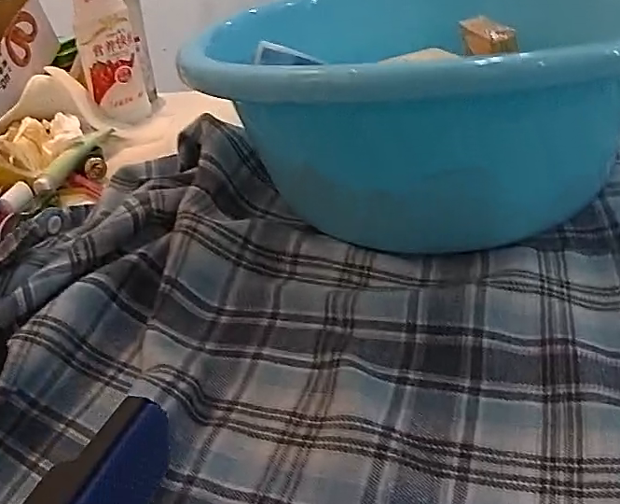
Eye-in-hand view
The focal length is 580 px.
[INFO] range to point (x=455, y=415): 21.6 cm.
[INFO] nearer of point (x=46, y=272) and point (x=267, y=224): Point (x=46, y=272).
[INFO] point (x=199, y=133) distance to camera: 39.4 cm.
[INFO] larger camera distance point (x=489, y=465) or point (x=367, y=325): Point (x=367, y=325).
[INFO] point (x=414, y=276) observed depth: 29.3 cm.
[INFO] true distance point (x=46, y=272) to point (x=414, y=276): 19.8 cm.
